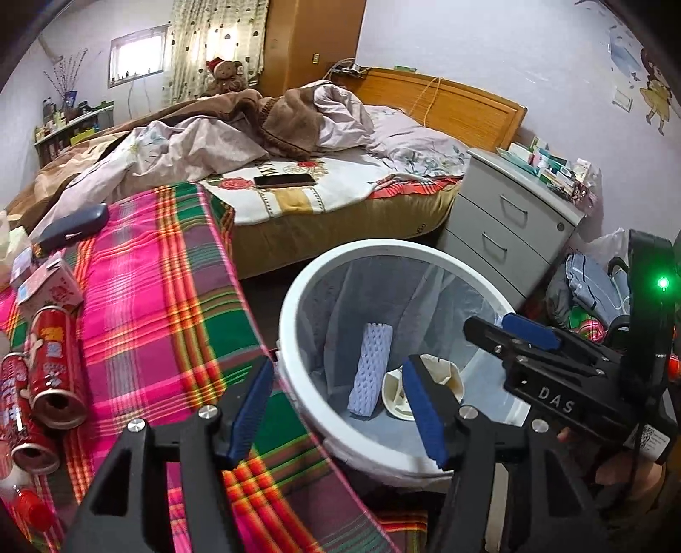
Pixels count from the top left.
### Point to the bin.
column 297, row 383

### Distance of pixel column 437, row 89 from the lens? Measure in cm.
93cm.

### Which is further into the scene, pixel column 155, row 438 or pixel column 360, row 300?
Pixel column 360, row 300.

### Distance of the plaid cloth at column 162, row 298 from camera < 10cm?
No.

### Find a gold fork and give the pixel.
I don't see a gold fork.

